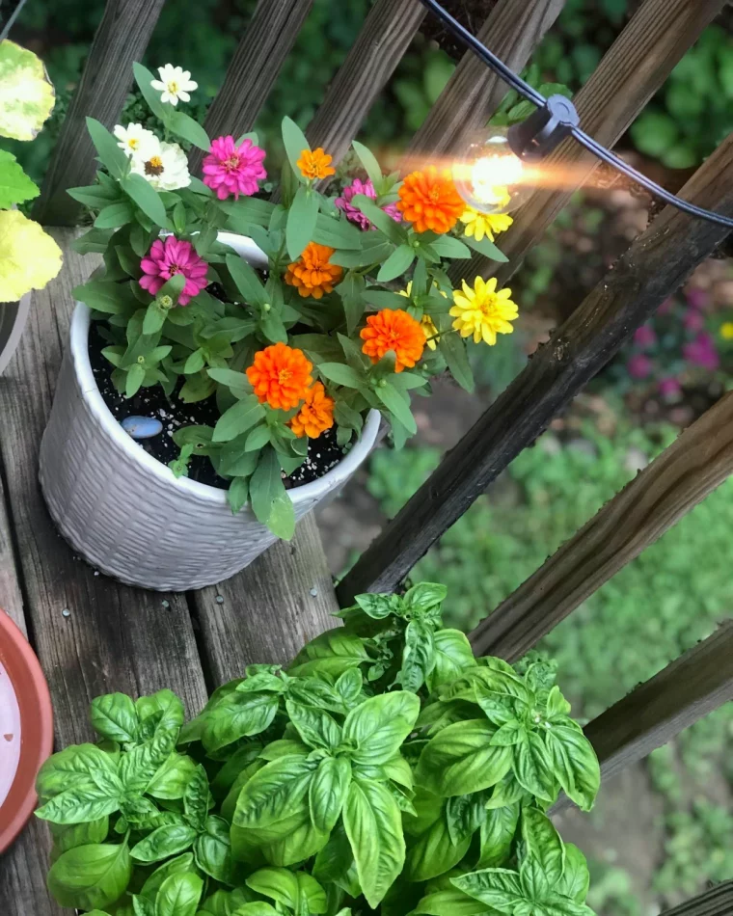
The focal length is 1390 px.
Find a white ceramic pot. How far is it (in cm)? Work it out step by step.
Pixel: (147, 491)
Opposite edges: (45, 433), (268, 546)
Size in pixels = sqrt((268 - 45)^2 + (546 - 433)^2) = 250 px
Physical size: about 20.7 cm
Distance = focal length * physical size / size in pixels = 1390 * 20.7 / 250 = 115.1 cm
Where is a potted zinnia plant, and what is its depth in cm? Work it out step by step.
Pixel: (245, 341)
Opposite edges: (83, 553), (376, 164)
Size in pixels = sqrt((376 - 83)^2 + (553 - 164)^2) = 487 px
Physical size: about 38.9 cm
Distance = focal length * physical size / size in pixels = 1390 * 38.9 / 487 = 111.0 cm
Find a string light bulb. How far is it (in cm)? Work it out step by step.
Pixel: (511, 158)
Opposite edges: (466, 201), (572, 103)
Size in pixels = sqrt((572 - 466)^2 + (201 - 103)^2) = 144 px
Physical size: about 10.3 cm
Distance = focal length * physical size / size in pixels = 1390 * 10.3 / 144 = 99.4 cm
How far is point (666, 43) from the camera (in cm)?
103.1
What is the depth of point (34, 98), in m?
1.071
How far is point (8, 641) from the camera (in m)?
1.117
